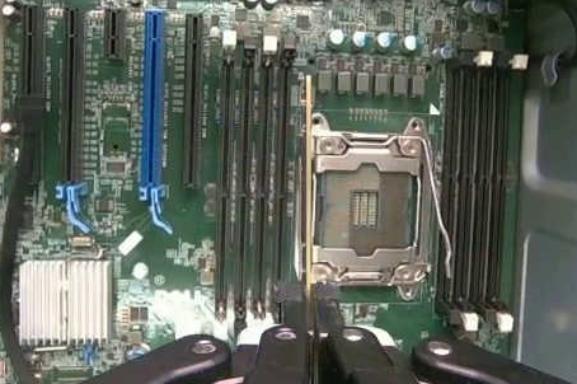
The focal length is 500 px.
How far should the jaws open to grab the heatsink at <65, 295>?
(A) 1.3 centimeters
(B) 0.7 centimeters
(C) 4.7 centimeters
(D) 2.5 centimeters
C
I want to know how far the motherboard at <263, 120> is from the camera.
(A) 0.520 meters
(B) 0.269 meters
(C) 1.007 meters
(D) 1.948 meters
B
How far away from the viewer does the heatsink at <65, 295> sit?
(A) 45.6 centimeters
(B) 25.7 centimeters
B
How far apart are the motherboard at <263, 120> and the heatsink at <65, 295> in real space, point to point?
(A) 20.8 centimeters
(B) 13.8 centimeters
B
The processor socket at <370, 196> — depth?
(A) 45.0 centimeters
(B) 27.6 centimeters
B
